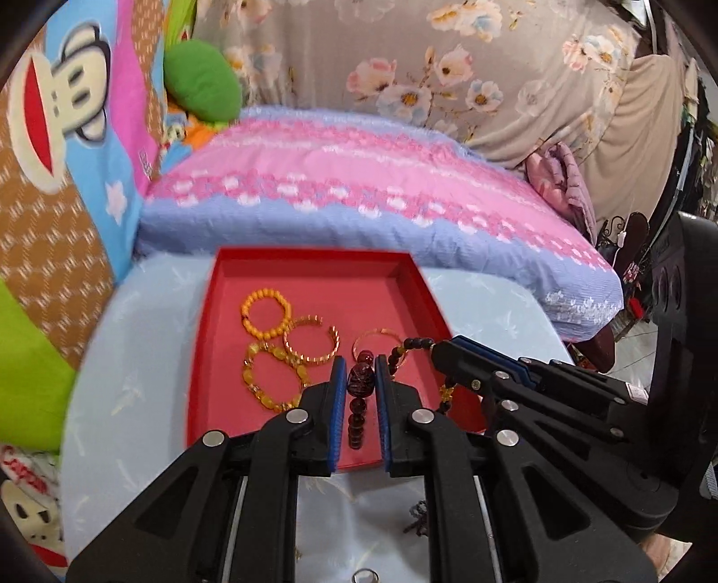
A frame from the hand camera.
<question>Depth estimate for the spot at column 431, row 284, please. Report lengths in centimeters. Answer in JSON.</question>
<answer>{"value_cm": 39.1}</answer>
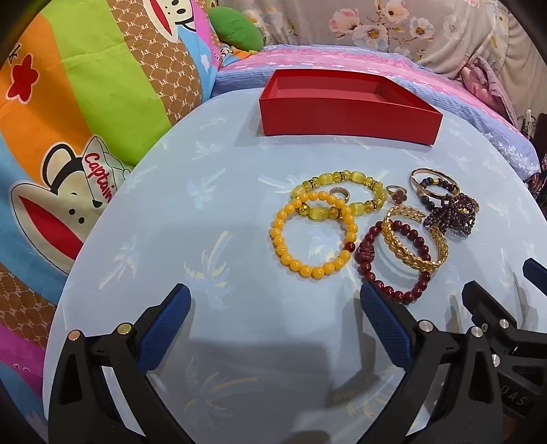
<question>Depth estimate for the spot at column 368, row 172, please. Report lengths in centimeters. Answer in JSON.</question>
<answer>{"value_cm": 18.6}</answer>
